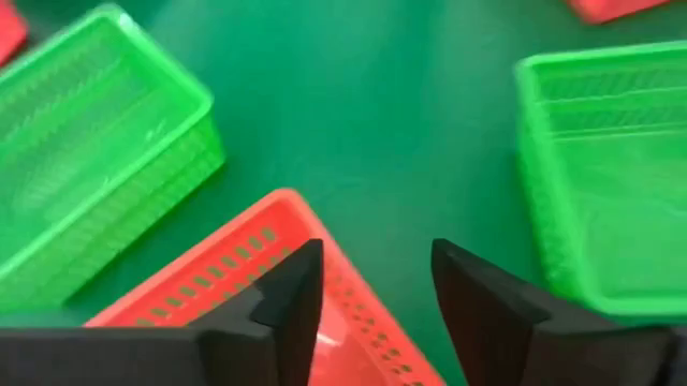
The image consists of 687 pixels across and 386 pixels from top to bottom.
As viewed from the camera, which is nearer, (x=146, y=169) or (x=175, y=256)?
(x=146, y=169)

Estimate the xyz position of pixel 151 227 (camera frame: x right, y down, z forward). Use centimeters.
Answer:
(-11.9, 2.0, 21.1)

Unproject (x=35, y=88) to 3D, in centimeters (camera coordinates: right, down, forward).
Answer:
(-18.9, -6.5, 20.9)

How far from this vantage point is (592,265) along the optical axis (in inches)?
7.07

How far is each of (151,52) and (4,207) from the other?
0.480ft

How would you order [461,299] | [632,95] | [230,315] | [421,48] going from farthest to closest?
1. [421,48]
2. [632,95]
3. [461,299]
4. [230,315]

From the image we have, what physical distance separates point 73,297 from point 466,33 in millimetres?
305

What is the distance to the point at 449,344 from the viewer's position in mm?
172

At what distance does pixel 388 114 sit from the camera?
22.8cm

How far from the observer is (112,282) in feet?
0.655

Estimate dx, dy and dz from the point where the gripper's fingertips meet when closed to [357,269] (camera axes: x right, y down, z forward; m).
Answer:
(-0.004, 0.021, 0.081)

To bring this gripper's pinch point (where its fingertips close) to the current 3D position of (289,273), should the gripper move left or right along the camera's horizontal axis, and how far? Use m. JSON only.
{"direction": "left", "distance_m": 0.023}

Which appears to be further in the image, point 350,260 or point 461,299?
point 350,260

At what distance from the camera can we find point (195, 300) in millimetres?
179

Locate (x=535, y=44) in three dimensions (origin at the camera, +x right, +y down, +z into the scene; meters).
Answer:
(0.131, -0.105, 0.240)

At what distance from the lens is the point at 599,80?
0.555 feet

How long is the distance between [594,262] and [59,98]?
331 mm

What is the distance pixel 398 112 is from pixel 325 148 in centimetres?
5.4

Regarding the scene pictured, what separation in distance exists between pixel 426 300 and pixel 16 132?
26.9cm

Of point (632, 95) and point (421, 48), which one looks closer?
point (632, 95)

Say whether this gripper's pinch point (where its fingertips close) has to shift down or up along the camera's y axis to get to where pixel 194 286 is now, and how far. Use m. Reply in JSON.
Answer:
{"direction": "down", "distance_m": 0.026}

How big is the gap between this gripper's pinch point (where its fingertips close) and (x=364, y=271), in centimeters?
8.3

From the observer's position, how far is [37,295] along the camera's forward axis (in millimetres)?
182

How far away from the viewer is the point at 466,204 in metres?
0.199

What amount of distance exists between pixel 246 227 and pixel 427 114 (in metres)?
0.135

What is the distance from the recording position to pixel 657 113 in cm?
18.6

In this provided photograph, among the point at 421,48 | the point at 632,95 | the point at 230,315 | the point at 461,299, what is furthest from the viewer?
the point at 421,48
